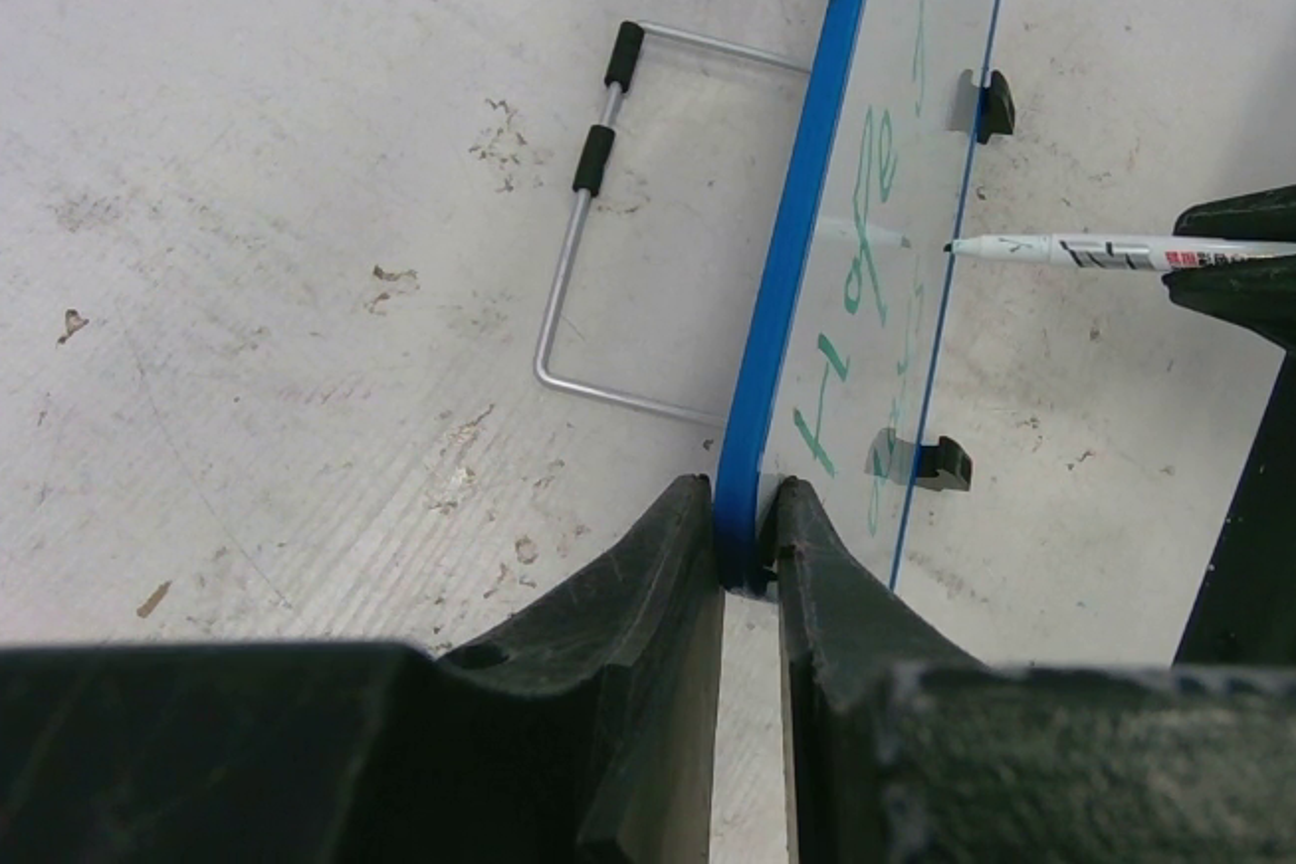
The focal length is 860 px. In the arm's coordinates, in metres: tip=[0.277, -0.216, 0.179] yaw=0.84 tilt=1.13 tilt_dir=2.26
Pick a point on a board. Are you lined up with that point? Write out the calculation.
Board: at (851, 298)
Where the gripper would land if lowered straight down: (620, 542)
Gap right in the image ≈ 0.020 m
Gap up in the image ≈ 0.038 m
Image right, in the arm's axes = (cos(yaw), sin(yaw)) = (cos(0.84), sin(0.84)) = (0.667, 0.745)
Image up, in the arm's axes = (-sin(yaw), cos(yaw)) = (-0.745, 0.667)
Move = gap right · image right + gap up · image up = 0.020 · (0.667, 0.745) + 0.038 · (-0.745, 0.667) = (-0.015, 0.040) m
New position = tip + move = (0.277, -0.216) + (-0.015, 0.040) = (0.262, -0.176) m
Distance to move = √((-0.015)² + 0.040²) = 0.043 m
Lined up (within 0.02 m)? 0.043 ≥ 0.02, so no
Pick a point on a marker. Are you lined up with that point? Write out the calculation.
Marker: at (1154, 254)
Where the gripper would land if lowered straight down: (620, 542)
Gap right in the image ≈ 0.134 m
Gap up in the image ≈ 0.080 m
Image right, in the arm's axes = (cos(yaw), sin(yaw)) = (cos(0.84), sin(0.84)) = (0.667, 0.745)
Image up, in the arm's axes = (-sin(yaw), cos(yaw)) = (-0.745, 0.667)
Move = gap right · image right + gap up · image up = 0.134 · (0.667, 0.745) + 0.080 · (-0.745, 0.667) = (0.030, 0.153) m
New position = tip + move = (0.277, -0.216) + (0.030, 0.153) = (0.307, -0.063) m
Distance to move = √(0.030² + 0.153²) = 0.156 m
Lined up (within 0.02 m)? 0.156 ≥ 0.02, so no
